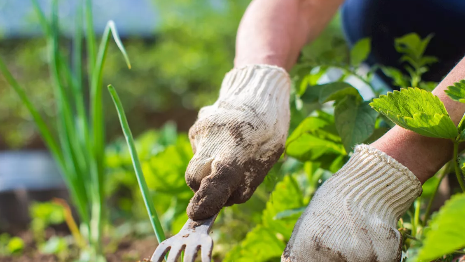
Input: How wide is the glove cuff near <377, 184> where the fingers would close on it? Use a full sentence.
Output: The glove cuff near <377, 184> is roughly 7.7 centimetres across.
